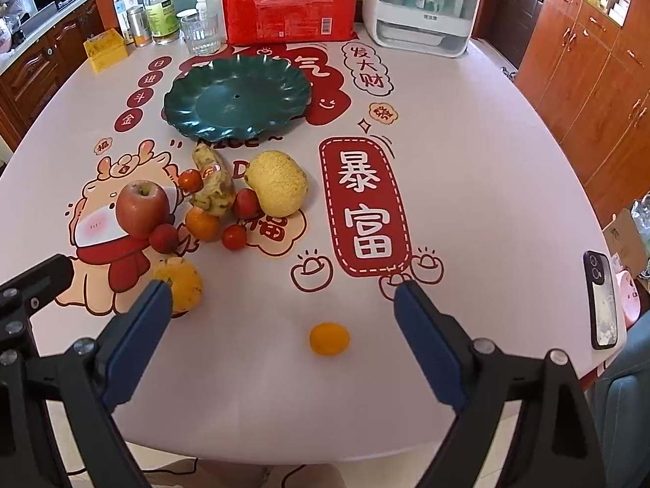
If the image were mirrored left-to-right, which side would the red apple be on relative to the yellow pear, left or right?
a. left
b. right
Answer: b.
Would the spotted banana be cut away before the middle if you cropped the photo bit by bit from its right side?
a. yes
b. no
Answer: b.
Scrolling through this picture from its upper end, which of the yellow pear or the large yellow orange @ column 182, row 284 do you come across first?
a. the large yellow orange
b. the yellow pear
Answer: b.
Suppose the photo is turned upside down. Does the yellow pear end up nearer the bottom than the large yellow orange @ column 182, row 284?
a. no
b. yes
Answer: b.
To separate the red apple from the yellow pear by inserting the gripper between them, on which side of the red apple does it enter in the image, left or right?
a. right
b. left
Answer: a.
